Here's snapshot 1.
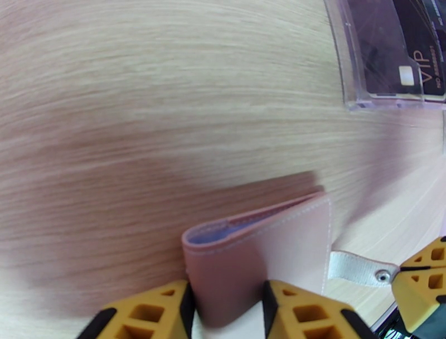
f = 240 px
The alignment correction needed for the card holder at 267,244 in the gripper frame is 1.4 centimetres right and 2.1 centimetres up.
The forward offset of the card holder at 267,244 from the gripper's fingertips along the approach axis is 0.6 centimetres.
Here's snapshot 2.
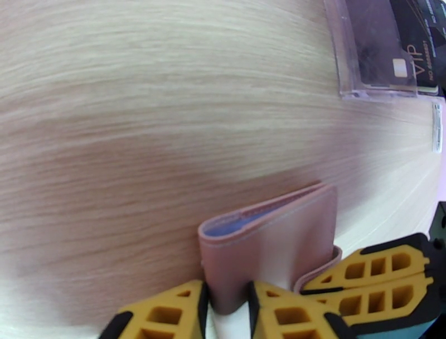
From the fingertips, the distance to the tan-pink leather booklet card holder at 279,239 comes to 2.9 centimetres.
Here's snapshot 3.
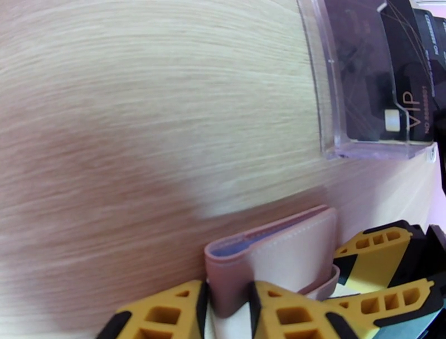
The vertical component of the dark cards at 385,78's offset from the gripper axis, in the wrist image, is 8.7 centimetres up.
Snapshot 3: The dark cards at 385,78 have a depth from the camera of 8.9 centimetres.
